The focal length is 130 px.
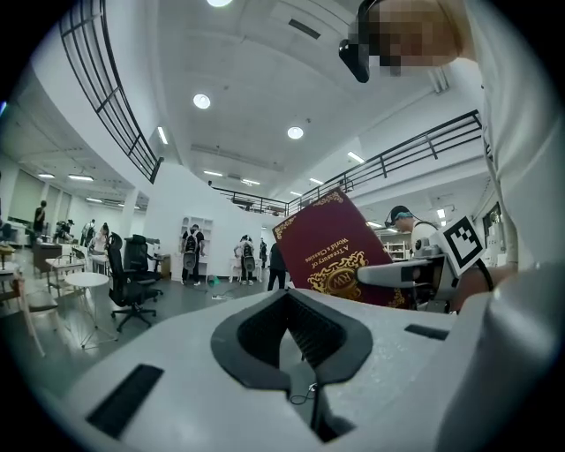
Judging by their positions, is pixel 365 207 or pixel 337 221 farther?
pixel 365 207

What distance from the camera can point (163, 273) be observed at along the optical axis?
282.0cm

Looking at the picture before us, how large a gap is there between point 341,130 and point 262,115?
3.062 meters

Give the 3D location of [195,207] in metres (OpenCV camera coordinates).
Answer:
(-2.777, -0.582, 3.757)

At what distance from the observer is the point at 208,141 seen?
217.17 inches

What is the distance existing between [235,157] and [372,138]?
649.5 cm

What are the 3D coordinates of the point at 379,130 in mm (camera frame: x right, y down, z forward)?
(2910, -2901, 3019)

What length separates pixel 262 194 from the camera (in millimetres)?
9936

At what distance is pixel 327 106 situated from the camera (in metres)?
3.491

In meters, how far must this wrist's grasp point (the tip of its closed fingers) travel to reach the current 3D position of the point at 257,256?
4.842

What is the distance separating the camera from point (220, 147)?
5.995 meters

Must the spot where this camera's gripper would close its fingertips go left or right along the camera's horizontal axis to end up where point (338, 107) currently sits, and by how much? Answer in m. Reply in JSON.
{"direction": "right", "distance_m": 1.847}

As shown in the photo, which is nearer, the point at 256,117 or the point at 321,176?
the point at 256,117

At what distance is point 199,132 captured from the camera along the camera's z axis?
4.873 meters

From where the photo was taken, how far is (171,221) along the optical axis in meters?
3.347

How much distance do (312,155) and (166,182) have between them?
6.162 metres

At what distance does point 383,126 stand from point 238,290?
20.492 feet

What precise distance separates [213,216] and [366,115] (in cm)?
622.1

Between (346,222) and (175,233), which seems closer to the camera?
(346,222)

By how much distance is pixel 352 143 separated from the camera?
15.647 ft

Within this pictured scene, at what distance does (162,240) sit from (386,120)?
755.5 centimetres

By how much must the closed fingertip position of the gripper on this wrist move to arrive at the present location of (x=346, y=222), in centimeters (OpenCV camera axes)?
(10.6, -5.9, 11.7)

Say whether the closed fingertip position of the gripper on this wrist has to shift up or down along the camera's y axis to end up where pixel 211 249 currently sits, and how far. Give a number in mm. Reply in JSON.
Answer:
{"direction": "down", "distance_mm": 700}

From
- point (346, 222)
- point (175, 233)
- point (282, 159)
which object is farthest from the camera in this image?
point (282, 159)

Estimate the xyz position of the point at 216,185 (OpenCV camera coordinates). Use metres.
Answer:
(-4.845, -2.882, 8.903)

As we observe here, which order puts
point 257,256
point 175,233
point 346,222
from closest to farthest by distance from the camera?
1. point 346,222
2. point 175,233
3. point 257,256

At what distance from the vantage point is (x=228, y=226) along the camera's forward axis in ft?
13.934
